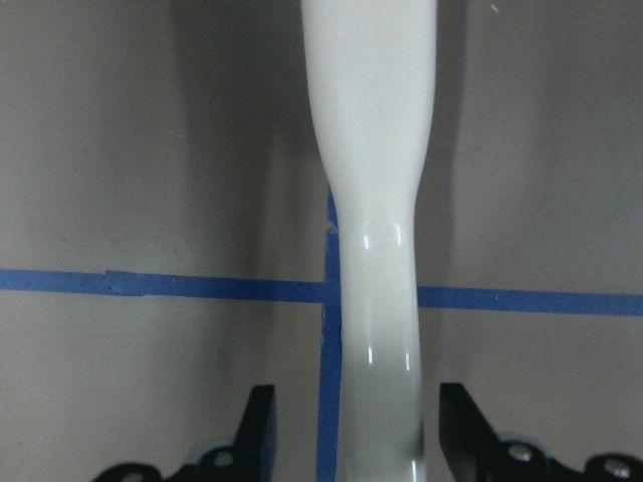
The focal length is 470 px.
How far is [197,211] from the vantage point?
7.90 inches

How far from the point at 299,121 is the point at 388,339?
9.8 centimetres

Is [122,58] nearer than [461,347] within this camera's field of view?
Yes

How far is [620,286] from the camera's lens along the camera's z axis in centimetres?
20.5

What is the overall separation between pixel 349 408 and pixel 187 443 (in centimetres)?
12.1

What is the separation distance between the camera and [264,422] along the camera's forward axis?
130mm

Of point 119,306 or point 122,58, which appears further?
point 119,306

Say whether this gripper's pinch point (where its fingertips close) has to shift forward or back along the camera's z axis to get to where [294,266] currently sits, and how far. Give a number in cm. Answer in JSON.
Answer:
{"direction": "forward", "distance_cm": 4.5}

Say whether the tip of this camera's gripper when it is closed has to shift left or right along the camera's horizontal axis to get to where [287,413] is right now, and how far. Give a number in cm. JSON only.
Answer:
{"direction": "left", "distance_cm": 2.9}

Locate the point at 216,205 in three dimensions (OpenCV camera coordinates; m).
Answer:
(-0.045, -0.016, 0.200)

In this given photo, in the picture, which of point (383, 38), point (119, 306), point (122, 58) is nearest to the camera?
point (383, 38)

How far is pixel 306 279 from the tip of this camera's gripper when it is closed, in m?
0.065

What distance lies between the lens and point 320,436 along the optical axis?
226 mm

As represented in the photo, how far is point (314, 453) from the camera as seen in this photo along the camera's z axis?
0.229 m

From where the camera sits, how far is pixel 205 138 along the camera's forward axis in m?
0.193

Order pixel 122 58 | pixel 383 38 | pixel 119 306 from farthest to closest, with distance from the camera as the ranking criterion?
pixel 119 306
pixel 122 58
pixel 383 38

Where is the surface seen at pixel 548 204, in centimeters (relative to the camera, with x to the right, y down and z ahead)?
(9.5, -1.6, 19.7)

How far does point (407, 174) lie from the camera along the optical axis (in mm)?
138

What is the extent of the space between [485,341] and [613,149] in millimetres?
97

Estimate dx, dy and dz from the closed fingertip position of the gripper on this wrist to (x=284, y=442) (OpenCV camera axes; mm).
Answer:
(-31, 40, 67)

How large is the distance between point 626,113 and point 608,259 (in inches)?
2.41

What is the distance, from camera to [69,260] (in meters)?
0.208

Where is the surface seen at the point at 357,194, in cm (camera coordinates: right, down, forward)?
(1.0, -1.4, 13.9)

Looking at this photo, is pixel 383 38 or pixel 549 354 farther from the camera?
pixel 549 354

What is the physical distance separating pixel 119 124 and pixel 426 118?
5.03 inches

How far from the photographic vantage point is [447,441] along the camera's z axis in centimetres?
14.7

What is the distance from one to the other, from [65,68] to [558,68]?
19.7cm
